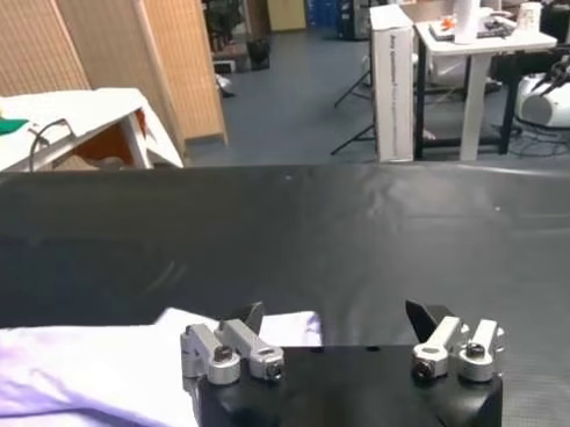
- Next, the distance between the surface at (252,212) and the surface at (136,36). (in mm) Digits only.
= 1983
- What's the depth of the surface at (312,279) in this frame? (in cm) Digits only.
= 38.8
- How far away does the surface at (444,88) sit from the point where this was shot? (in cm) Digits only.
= 321.8
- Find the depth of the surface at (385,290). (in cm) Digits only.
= 35.7
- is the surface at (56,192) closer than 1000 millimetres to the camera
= Yes.
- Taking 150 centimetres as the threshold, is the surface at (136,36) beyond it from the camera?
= Yes.
